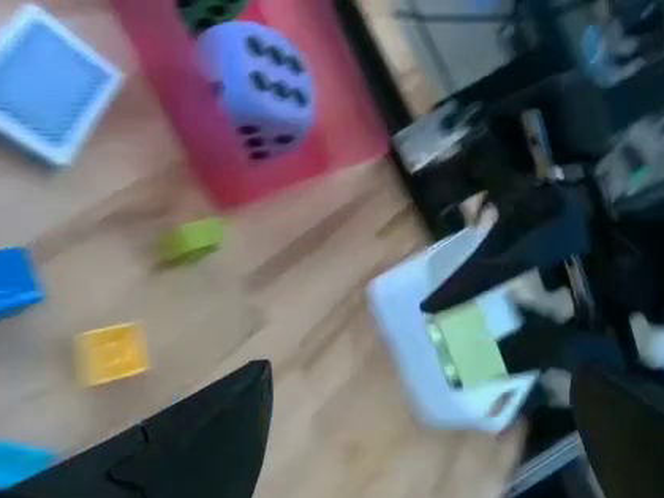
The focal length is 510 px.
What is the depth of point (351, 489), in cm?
45.3
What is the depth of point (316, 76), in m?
0.540
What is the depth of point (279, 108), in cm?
38.1
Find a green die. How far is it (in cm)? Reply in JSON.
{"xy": [193, 239], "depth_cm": 35.7}
